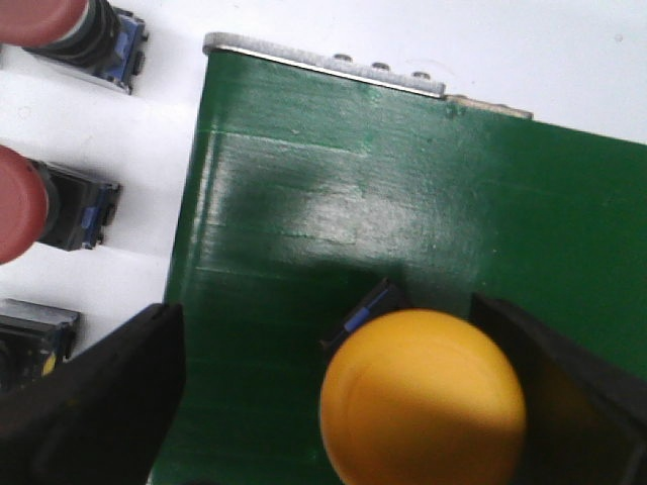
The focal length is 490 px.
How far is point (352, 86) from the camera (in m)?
0.16
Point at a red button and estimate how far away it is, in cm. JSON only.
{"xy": [23, 192], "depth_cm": 15.1}
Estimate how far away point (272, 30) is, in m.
0.23
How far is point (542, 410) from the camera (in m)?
0.09
